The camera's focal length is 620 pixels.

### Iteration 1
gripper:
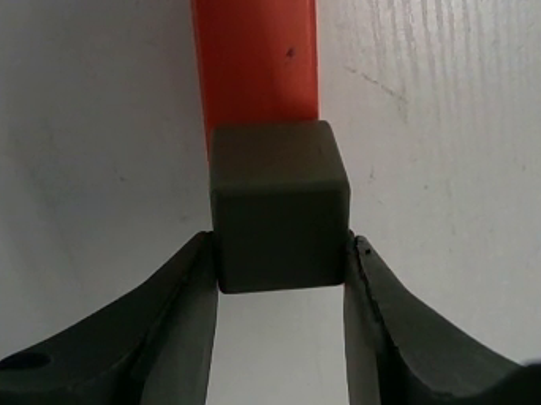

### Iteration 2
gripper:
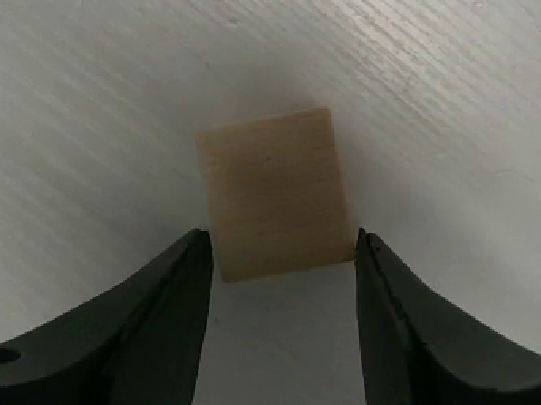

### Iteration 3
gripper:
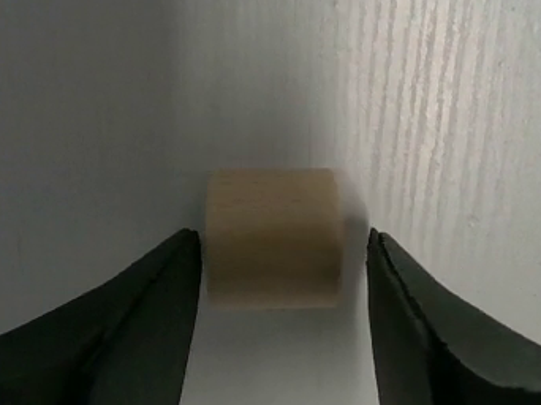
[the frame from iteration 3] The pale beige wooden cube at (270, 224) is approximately three centimetres in width.
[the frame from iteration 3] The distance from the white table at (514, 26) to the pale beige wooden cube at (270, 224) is seven centimetres.
